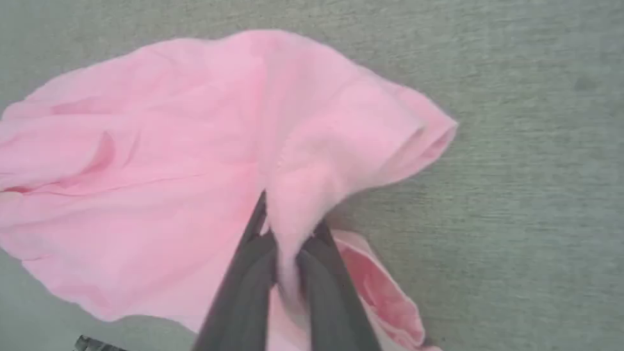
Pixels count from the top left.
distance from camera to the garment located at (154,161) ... 15.6cm
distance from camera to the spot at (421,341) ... 14.2cm
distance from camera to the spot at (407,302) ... 14.1cm
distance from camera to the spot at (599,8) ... 10.6cm
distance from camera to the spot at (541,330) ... 12.9cm
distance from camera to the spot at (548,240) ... 12.1cm
